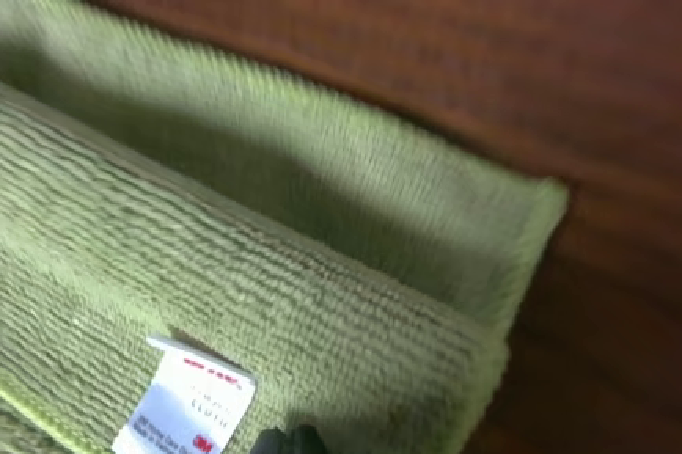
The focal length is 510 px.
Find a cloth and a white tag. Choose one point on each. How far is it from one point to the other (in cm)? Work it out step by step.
Cloth: at (77, 187), depth ≈ 10.2 cm
White tag: at (176, 432), depth ≈ 10.1 cm
Offset in the image plane ≈ 5.3 cm
Depth offset = 10.2 - 10.1 = 0.1 cm
Straight-line distance = sqrt(offset in the image plane^2 + depth offset^2) = sqrt(5.3^2 + 0.1^2) = 5.3 cm
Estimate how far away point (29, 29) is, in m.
0.129
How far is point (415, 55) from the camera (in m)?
0.103
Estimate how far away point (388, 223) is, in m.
0.103
